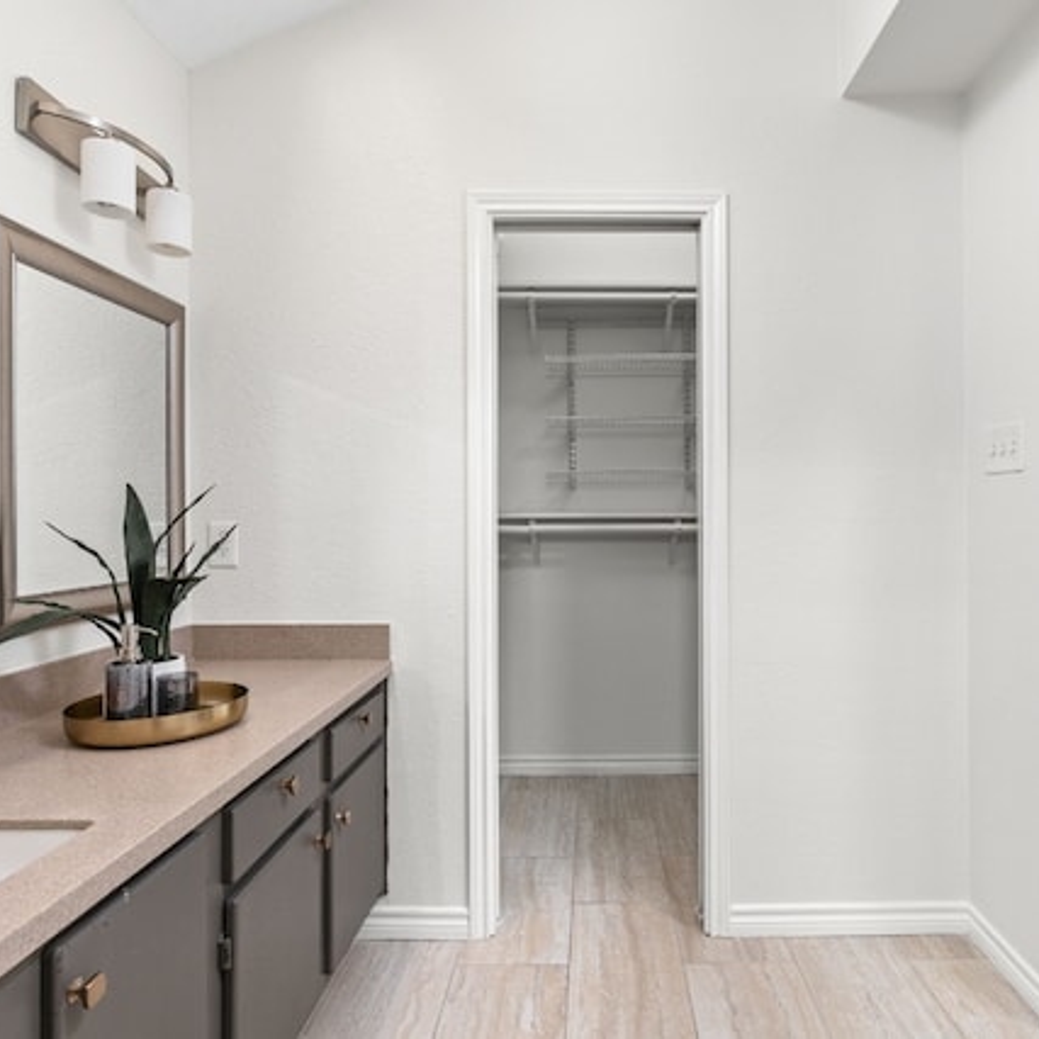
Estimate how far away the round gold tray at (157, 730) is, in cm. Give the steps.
Edges: (63, 729), (248, 704)
Actual size: about 32.1 cm
Size in the image = sqrt((248 - 63)^2 + (729 - 704)^2) = 187 px
Focal length: about 880 px
Distance from the camera = focal length * actual size / size in the image = 880 * 32.1 / 187 = 151.1 cm
